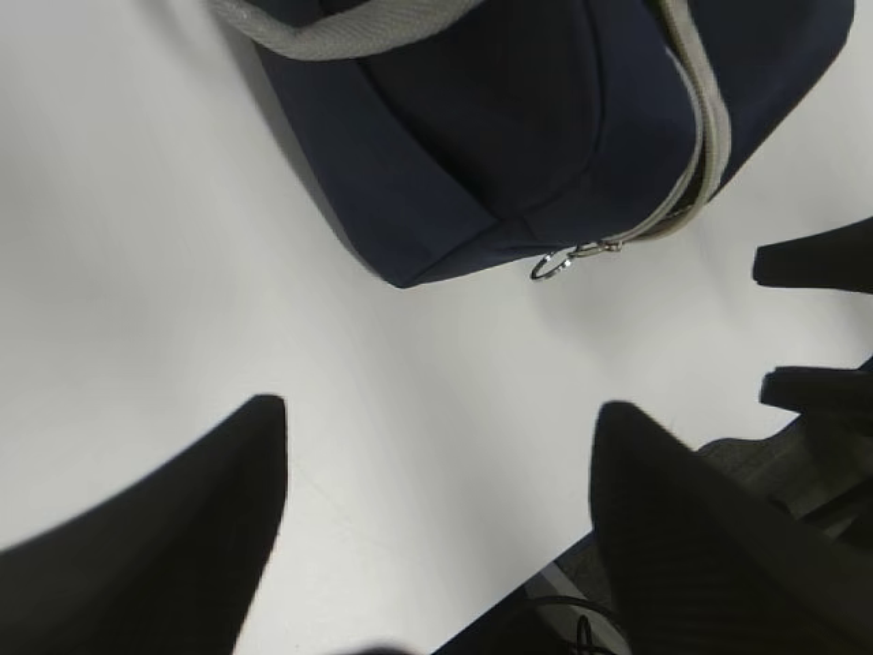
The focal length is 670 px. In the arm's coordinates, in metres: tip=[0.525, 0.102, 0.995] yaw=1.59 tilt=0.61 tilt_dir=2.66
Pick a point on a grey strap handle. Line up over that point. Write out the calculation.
Grey strap handle: pixel (379, 26)
Going straight down, the gripper lands at: (298, 446)
Gap right in the picture: about 0.003 m
Gap up in the picture: about 0.138 m
Picture right, in the arm's axes = (cos(yaw), sin(yaw)) = (cos(1.59), sin(1.59)) = (-0.019, 1.000)
Picture up, in the arm's axes = (-sin(yaw), cos(yaw)) = (-1.000, -0.019)
Move = gap right * picture right + gap up * picture up = 0.003 * (-0.019, 1.000) + 0.138 * (-1.000, -0.019) = (-0.138, 0.000) m
Target = tip + move = (0.525, 0.102) + (-0.138, 0.000) = (0.387, 0.102) m
Distance to move = sqrt((-0.138)^2 + 0.000^2) = 0.138 m
Lined up before the move (within 0.02 m)? 0.138 >= 0.02, so no
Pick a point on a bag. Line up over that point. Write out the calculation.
Bag: pixel (478, 135)
Going straight down, the gripper lands at: (298, 446)
Gap right in the picture: about 0.038 m
Gap up in the picture: about 0.107 m
Picture right, in the arm's axes = (cos(yaw), sin(yaw)) = (cos(1.59), sin(1.59)) = (-0.019, 1.000)
Picture up, in the arm's axes = (-sin(yaw), cos(yaw)) = (-1.000, -0.019)
Move = gap right * picture right + gap up * picture up = 0.038 * (-0.019, 1.000) + 0.107 * (-1.000, -0.019) = (-0.108, 0.036) m
Target = tip + move = (0.525, 0.102) + (-0.108, 0.036) = (0.417, 0.138) m
Distance to move = sqrt((-0.108)^2 + 0.036^2) = 0.114 m
Lined up before the move (within 0.02 m)? 0.114 >= 0.02, so no
